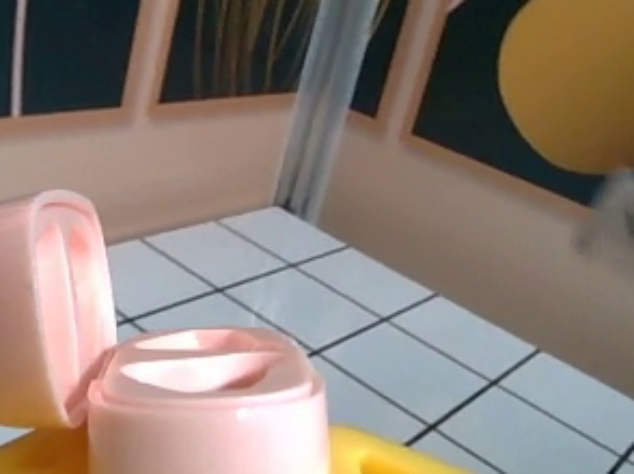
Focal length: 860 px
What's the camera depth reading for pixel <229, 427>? Around 6.5 cm.
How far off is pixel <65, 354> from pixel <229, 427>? Around 2.1 cm.
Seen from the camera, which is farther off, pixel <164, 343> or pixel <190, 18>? Pixel <190, 18>.
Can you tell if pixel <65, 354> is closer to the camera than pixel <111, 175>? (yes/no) Yes.
